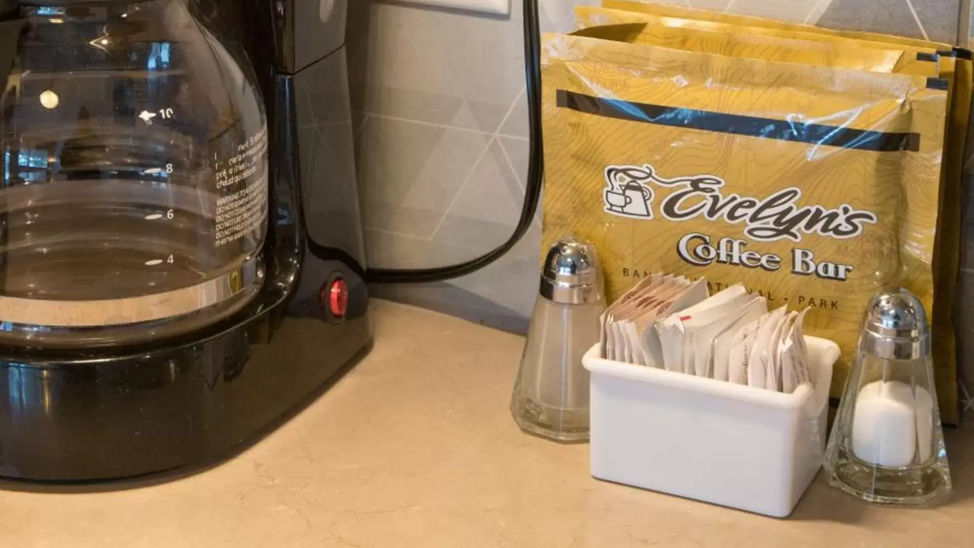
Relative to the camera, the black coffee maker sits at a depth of 94.6 centimetres.
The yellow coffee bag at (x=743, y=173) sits 95.3 centimetres from the camera.
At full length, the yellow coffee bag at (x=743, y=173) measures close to 15.6 centimetres.
